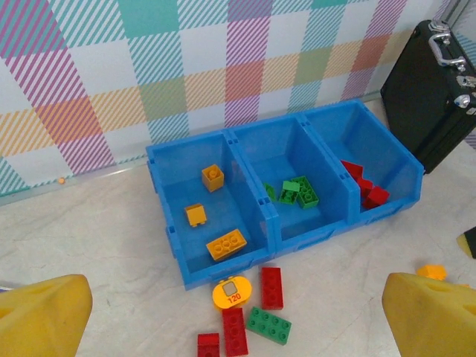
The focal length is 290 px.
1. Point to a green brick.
(268, 326)
